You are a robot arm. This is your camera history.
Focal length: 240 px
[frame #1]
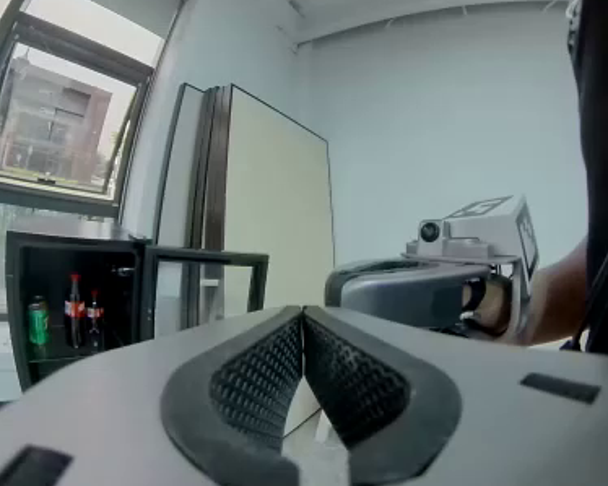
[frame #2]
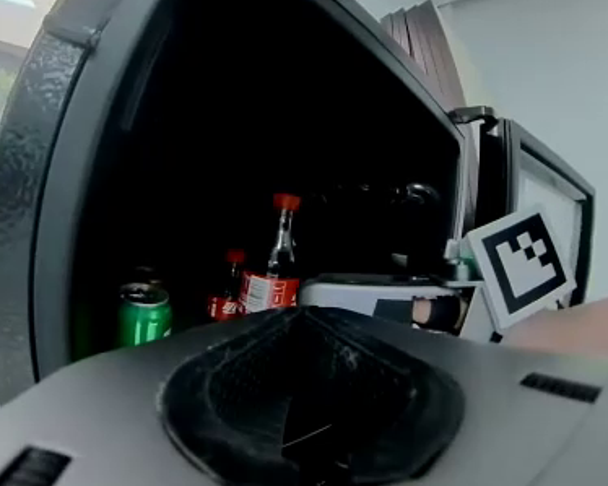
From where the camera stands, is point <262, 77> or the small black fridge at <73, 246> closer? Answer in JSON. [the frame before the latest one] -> {"result": "small black fridge at <73, 246>"}
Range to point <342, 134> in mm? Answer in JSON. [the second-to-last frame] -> {"result_mm": 1566}
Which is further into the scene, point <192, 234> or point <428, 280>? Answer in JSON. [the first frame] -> {"result": "point <192, 234>"}
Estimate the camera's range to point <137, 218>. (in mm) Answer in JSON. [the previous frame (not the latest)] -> {"result_mm": 1048}
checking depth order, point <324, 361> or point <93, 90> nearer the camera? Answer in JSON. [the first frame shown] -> {"result": "point <324, 361>"}
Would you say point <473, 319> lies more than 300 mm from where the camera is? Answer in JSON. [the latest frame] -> {"result": false}
